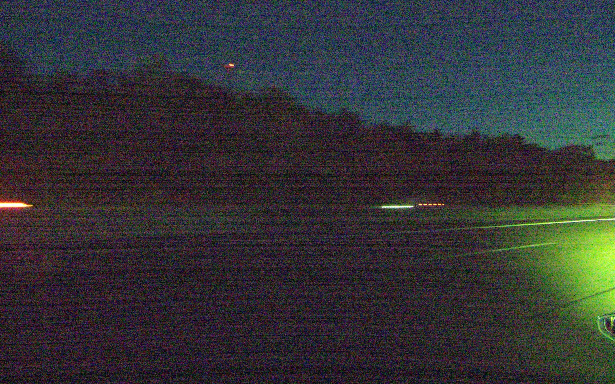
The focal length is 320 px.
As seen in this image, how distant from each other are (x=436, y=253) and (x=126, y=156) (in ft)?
92.4

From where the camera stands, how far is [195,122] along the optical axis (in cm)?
3286

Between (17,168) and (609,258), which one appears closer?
(609,258)

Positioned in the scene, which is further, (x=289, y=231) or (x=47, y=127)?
(x=47, y=127)

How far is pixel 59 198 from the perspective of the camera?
1033 inches

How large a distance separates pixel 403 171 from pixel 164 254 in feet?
136

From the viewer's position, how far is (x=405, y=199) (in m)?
45.5

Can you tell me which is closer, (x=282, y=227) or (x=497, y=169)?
(x=282, y=227)

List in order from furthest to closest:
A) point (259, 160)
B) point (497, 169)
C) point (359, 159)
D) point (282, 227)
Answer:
1. point (497, 169)
2. point (359, 159)
3. point (259, 160)
4. point (282, 227)

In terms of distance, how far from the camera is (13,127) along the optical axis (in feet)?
74.5

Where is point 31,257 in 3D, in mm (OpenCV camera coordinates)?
(-5838, 1267, 6621)

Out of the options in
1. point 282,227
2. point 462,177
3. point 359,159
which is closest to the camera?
point 282,227

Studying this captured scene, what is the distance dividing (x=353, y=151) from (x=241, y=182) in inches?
806

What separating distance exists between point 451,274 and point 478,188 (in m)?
56.2

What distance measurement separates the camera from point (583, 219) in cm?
2031

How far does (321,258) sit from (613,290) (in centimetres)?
509

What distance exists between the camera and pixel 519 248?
911cm

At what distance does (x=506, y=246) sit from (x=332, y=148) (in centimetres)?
3450

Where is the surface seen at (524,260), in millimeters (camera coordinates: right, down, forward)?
(5007, 1479, 7370)

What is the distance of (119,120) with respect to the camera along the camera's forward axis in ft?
101

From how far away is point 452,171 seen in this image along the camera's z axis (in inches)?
1940

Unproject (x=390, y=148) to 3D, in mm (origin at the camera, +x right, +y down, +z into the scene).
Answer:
(11161, -6058, 43350)

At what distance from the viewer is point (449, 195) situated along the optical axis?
5105cm
